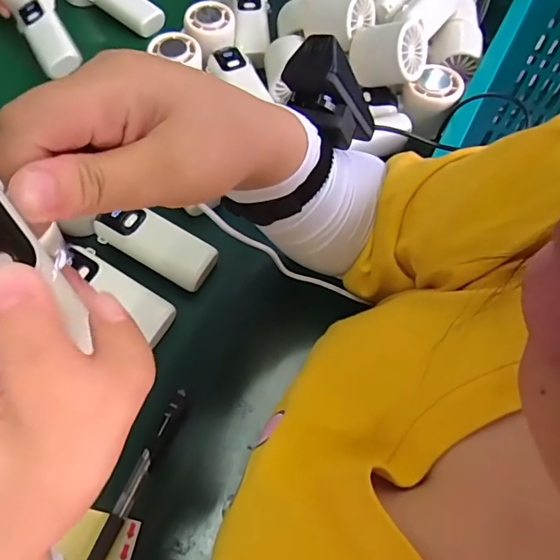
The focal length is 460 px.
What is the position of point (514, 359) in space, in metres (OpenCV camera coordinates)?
(0.097, 0.031, 0.205)

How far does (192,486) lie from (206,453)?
0.105 feet

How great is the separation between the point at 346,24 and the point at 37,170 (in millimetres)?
391

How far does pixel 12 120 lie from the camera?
0.451 feet

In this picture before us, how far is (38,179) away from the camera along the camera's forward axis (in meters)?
0.139

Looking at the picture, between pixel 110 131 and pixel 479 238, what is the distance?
0.603 ft

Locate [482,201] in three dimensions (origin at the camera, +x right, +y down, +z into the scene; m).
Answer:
(0.102, -0.042, 0.240)

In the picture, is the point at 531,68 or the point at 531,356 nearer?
the point at 531,356

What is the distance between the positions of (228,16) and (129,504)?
1.555 feet

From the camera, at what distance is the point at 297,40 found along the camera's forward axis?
0.461 meters

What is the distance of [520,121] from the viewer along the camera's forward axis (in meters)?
0.788

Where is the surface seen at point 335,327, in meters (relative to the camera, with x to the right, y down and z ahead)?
(0.036, 0.030, 0.319)

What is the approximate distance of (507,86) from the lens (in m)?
0.743

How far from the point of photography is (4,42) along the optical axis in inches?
25.97

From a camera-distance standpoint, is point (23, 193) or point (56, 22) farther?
point (56, 22)

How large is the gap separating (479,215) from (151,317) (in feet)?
0.823

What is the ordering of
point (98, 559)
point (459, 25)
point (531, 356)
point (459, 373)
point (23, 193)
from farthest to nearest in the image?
point (459, 25) > point (98, 559) > point (459, 373) > point (23, 193) > point (531, 356)

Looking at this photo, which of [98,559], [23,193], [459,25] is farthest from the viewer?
[459,25]

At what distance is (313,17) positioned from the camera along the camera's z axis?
0.460m

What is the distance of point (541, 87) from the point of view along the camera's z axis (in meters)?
0.712

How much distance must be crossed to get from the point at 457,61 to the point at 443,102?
0.080 meters

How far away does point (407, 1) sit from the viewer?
0.451 metres

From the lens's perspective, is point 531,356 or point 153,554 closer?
point 531,356
